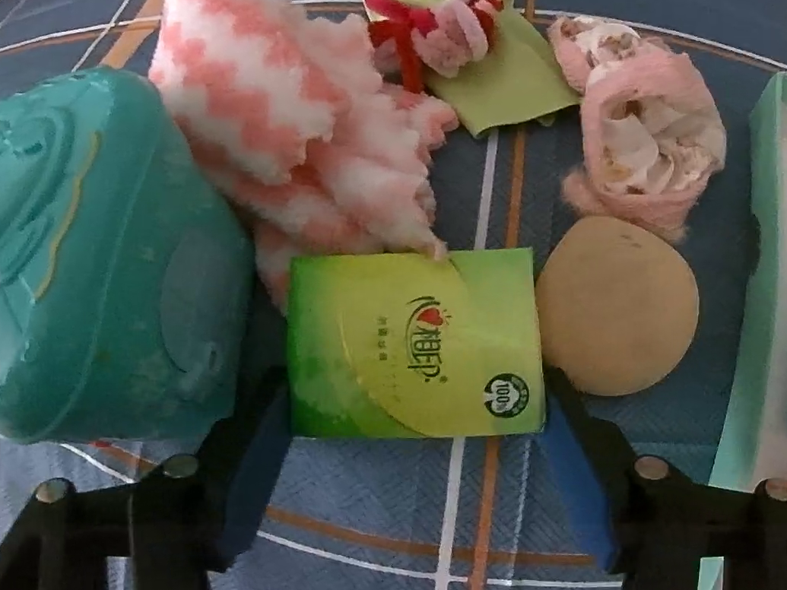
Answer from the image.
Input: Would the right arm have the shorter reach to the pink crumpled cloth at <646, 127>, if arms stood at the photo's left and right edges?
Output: Yes
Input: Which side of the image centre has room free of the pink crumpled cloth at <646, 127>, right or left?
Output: Left
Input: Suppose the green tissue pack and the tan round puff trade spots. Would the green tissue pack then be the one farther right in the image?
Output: Yes
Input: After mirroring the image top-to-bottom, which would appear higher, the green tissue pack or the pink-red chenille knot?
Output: The green tissue pack
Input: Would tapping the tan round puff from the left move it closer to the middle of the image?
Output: No
